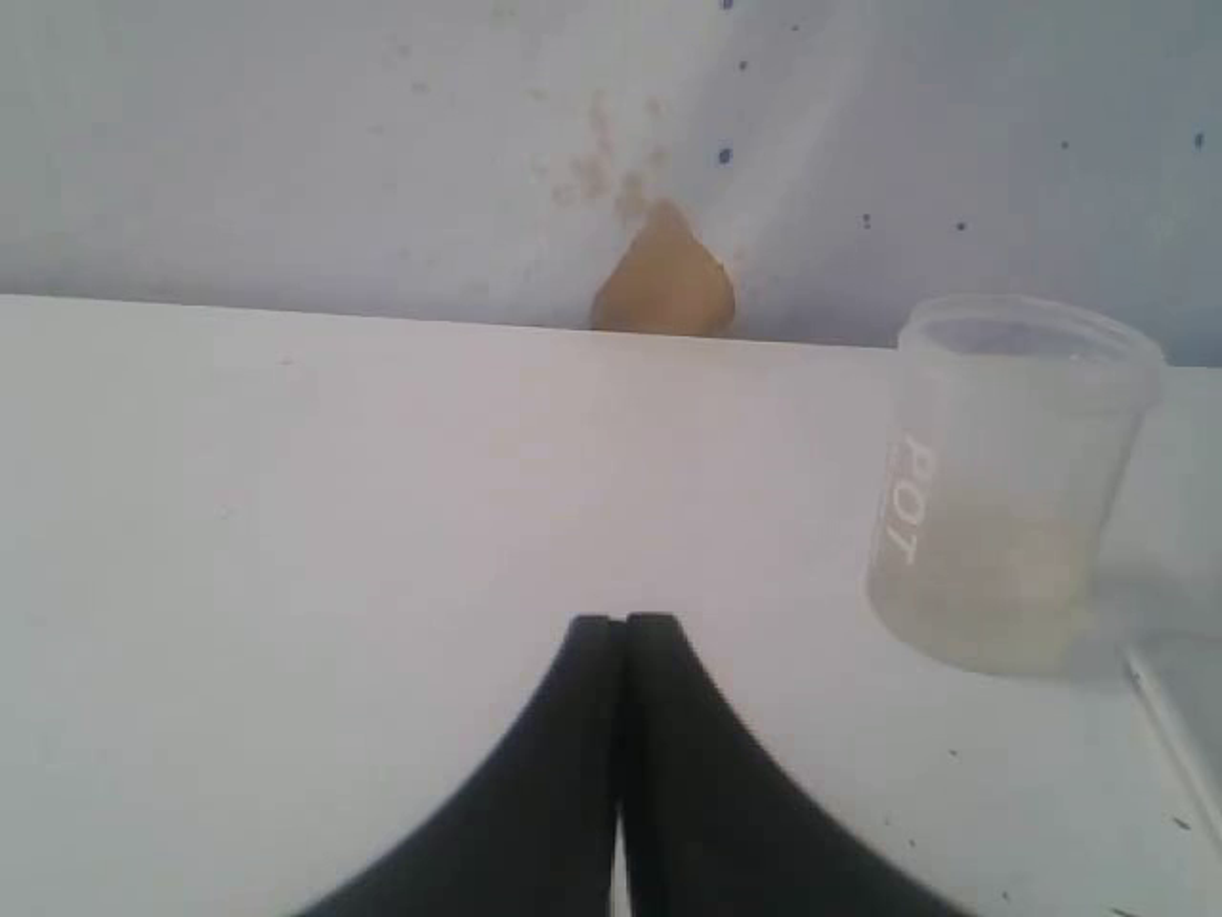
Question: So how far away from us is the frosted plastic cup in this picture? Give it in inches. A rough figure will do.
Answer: around 13 inches

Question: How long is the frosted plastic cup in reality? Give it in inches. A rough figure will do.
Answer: around 6 inches

